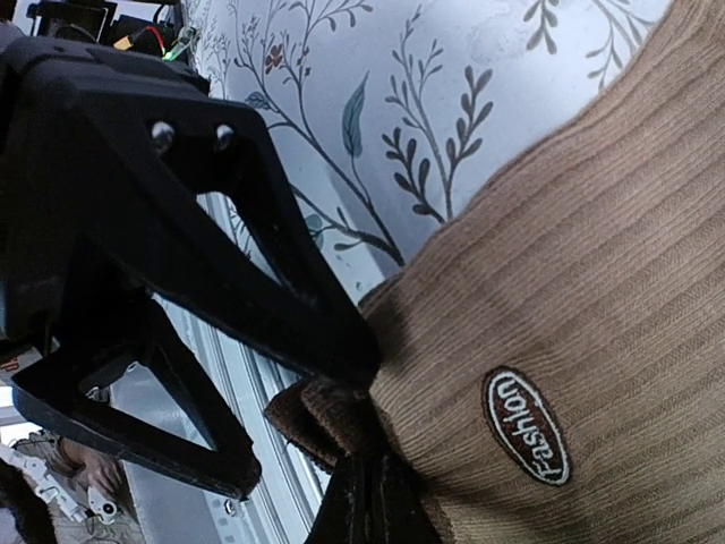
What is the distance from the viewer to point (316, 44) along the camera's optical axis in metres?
0.14

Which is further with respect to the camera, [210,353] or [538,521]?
[210,353]

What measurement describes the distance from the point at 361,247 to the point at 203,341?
129 mm

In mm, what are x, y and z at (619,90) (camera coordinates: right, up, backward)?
(50, 35, -58)

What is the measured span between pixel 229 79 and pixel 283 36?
0.06 m

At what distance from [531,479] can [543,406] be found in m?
0.02

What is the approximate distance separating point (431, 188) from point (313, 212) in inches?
1.89

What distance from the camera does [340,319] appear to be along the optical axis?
8.3 cm

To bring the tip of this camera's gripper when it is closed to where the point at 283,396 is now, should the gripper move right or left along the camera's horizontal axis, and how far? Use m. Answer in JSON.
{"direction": "left", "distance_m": 0.024}

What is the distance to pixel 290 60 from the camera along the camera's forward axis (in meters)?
0.15

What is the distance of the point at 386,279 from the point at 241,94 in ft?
0.46

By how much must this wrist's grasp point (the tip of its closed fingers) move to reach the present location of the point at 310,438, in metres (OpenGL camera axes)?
(-0.016, 0.006, -0.004)

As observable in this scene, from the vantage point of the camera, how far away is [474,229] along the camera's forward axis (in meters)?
0.08

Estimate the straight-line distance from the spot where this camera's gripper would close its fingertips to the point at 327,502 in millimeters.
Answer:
27

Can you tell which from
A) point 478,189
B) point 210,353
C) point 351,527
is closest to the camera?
point 351,527

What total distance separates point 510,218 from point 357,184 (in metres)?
0.05

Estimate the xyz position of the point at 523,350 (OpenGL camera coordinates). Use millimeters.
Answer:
(30, -15, -67)

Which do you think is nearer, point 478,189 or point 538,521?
point 538,521

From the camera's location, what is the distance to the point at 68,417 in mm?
76

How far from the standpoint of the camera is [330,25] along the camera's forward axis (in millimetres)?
129

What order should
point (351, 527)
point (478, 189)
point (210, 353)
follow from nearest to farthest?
point (351, 527) < point (478, 189) < point (210, 353)

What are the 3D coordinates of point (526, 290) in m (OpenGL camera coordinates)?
(0.031, -0.004, -0.069)

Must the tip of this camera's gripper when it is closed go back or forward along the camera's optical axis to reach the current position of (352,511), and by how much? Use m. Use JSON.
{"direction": "back", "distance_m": 0.027}

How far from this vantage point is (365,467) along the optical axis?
82 millimetres

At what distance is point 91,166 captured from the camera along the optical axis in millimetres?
50

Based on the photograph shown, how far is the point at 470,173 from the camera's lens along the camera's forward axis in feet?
0.28

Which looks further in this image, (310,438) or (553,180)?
(310,438)
